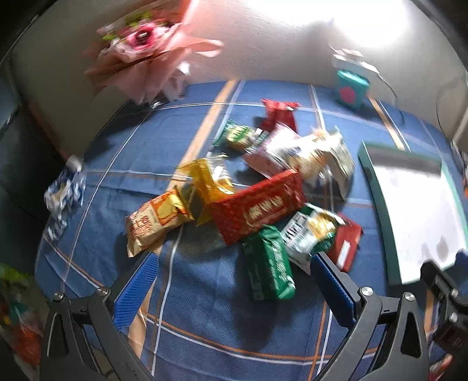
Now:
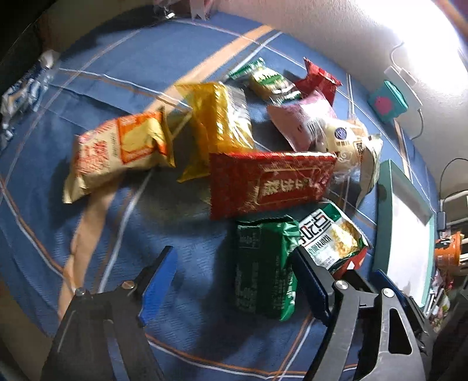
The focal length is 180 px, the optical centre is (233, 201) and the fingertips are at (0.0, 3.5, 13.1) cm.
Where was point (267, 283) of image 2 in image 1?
[264, 273]
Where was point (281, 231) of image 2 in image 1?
[261, 236]
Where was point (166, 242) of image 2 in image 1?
[200, 266]
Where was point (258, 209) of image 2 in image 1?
[253, 228]
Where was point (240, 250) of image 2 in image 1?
[246, 258]
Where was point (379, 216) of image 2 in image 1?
[373, 194]
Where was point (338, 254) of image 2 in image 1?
[315, 237]
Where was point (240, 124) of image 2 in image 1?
[221, 180]
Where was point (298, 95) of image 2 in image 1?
[266, 134]
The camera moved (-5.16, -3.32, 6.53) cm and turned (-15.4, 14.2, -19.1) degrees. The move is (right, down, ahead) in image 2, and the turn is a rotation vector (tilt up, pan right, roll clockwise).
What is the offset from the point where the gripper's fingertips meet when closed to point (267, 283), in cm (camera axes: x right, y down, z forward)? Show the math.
Same point in image 1: (264, 273)
Lens distortion: small
Corrected for the turn = (264, 273) rotated by (15.4, -14.2, 19.1) degrees = (203, 220)
Shift in x = 203 - 267 = -64 px
Pixels from centre = 203 - 233 = -30 px
Depth = (focal length * move right - pixels from centre * move ahead) / shift = (180 * (-5.16) - (-30) * 6.53) / (-64) = (-928.8 - (-195.9)) / (-64) = -732.9 / (-64) = 11.5 cm
Right of the camera ~ 2.4 cm
Down from the camera ~ 5.7 cm
From the fingertips = (right, down, depth) - fingertips = (2.4, 5.7, 11.5) - (0.0, 3.5, 13.1) = (2.4, 2.2, -1.6) cm
Between the fingers? maybe
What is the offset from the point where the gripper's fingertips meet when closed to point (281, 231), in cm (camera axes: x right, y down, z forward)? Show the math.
Same point in image 1: (261, 236)
Lens distortion: small
Corrected for the turn = (261, 236) rotated by (15.4, -14.2, 19.1) degrees = (212, 187)
Shift in x = 212 - 281 = -69 px
Pixels from centre = 212 - 233 = -21 px
Depth = (focal length * move right - pixels from centre * move ahead) / shift = (180 * (-5.16) - (-21) * 6.53) / (-69) = (-928.8 - (-137.13)) / (-69) = -791.67 / (-69) = 11.5 cm
Right of the camera ~ 3.2 cm
Down from the camera ~ 2.0 cm
From the fingertips = (right, down, depth) - fingertips = (3.2, 2.0, 11.5) - (0.0, 3.5, 13.1) = (3.2, -1.5, -1.6) cm
Between the fingers? no
